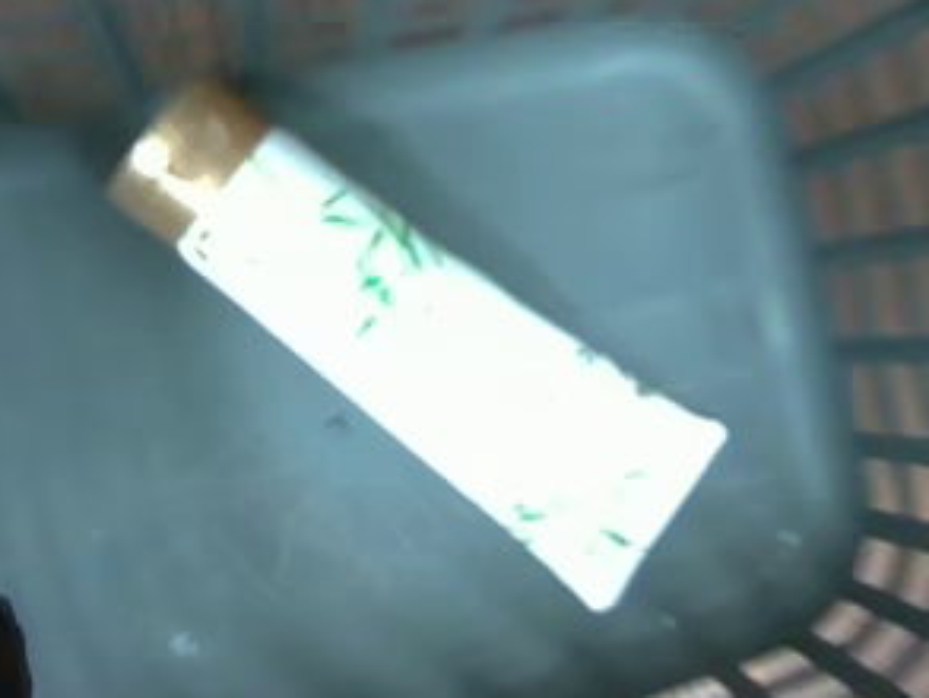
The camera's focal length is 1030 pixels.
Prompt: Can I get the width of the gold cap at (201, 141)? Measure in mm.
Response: around 26 mm

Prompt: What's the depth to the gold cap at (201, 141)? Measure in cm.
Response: around 29.5 cm

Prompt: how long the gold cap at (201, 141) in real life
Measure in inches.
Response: around 1.8 in

